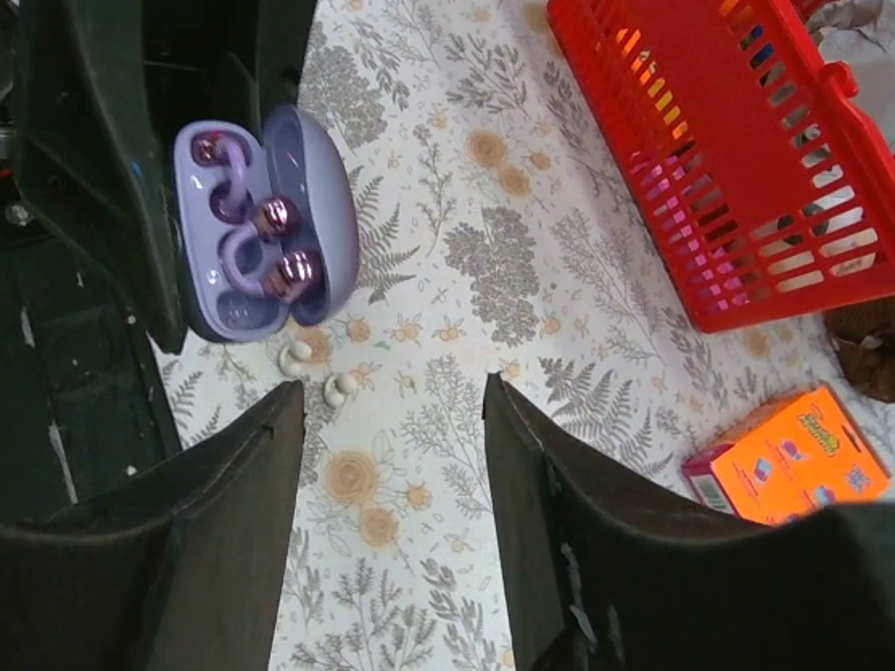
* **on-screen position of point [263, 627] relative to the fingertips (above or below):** below
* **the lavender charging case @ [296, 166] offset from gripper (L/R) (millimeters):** left 27
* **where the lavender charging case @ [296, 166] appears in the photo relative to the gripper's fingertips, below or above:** above
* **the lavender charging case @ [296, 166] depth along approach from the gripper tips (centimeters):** 6.0
